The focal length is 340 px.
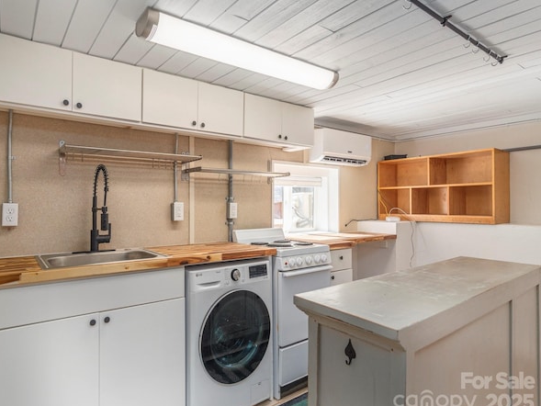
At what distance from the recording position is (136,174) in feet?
8.12

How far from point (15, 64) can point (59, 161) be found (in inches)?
23.7

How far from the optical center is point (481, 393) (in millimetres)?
1337

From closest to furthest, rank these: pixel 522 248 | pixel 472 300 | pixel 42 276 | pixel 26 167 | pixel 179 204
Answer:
pixel 472 300, pixel 42 276, pixel 26 167, pixel 179 204, pixel 522 248

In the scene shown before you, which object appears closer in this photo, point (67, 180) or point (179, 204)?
point (67, 180)

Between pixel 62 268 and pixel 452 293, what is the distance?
5.63 ft

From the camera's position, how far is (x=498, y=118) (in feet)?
11.9

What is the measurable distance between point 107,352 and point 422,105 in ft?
10.3

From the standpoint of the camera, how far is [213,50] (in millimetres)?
1808

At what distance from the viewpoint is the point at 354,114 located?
3.47 metres

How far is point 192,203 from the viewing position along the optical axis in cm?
274

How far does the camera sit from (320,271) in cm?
272

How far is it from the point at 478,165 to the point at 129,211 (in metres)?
3.58

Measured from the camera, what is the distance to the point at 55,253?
214 cm

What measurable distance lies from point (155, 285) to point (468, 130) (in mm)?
3715

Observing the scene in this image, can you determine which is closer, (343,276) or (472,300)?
(472,300)

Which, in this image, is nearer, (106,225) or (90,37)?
(90,37)

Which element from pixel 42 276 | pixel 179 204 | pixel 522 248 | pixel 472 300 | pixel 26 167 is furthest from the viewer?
pixel 522 248

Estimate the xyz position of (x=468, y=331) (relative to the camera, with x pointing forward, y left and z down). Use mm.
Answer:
(1268, -724, 468)

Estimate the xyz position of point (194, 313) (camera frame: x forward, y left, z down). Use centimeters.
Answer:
(204, 46, 66)

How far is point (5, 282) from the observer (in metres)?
1.48

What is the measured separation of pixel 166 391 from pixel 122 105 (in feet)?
5.69

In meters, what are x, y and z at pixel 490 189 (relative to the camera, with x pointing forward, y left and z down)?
(3.71, -2.34, -0.14)
